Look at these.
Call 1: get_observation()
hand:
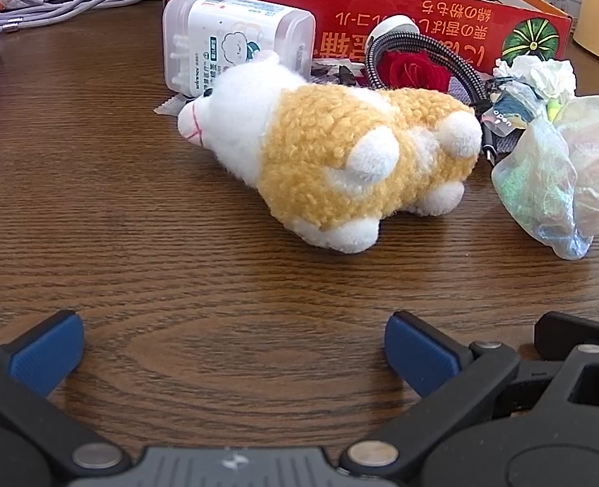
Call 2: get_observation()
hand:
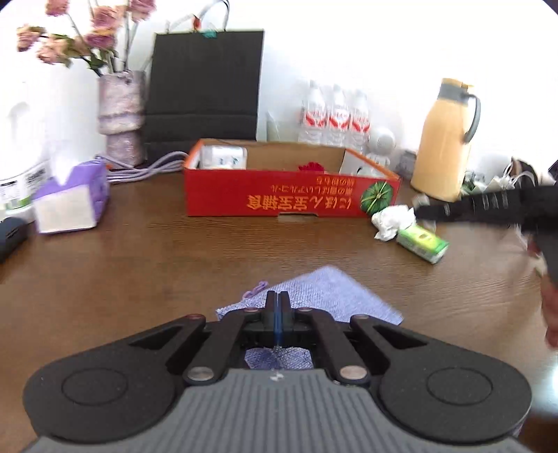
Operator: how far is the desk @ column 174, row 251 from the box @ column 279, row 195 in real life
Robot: The distance from the box @ column 279, row 195 to the desk @ column 174, row 251 is 0.158 m.
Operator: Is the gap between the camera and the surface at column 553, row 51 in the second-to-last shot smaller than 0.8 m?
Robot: yes
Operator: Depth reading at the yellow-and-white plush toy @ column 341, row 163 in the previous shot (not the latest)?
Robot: The distance from the camera to the yellow-and-white plush toy @ column 341, row 163 in the previous shot (not the latest) is 0.156 m.
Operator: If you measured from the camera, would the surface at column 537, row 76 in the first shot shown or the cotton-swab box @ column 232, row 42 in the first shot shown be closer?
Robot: The surface at column 537, row 76 in the first shot shown and the cotton-swab box @ column 232, row 42 in the first shot shown differ in depth, and the closer of them is the cotton-swab box @ column 232, row 42 in the first shot shown.
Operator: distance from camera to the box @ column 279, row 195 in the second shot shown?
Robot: The distance from the camera to the box @ column 279, row 195 in the second shot shown is 0.353 m.
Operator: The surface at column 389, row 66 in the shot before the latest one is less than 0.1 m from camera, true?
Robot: no
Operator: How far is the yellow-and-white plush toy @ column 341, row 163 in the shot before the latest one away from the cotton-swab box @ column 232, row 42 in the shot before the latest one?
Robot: The cotton-swab box @ column 232, row 42 in the shot before the latest one lies at a distance from the yellow-and-white plush toy @ column 341, row 163 in the shot before the latest one of about 0.118 m.
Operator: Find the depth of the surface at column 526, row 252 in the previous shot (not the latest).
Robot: The surface at column 526, row 252 in the previous shot (not the latest) appears at a camera distance of 0.201 m.
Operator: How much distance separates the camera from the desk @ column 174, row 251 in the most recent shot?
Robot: The z-distance from the camera to the desk @ column 174, row 251 in the most recent shot is 0.276 m.
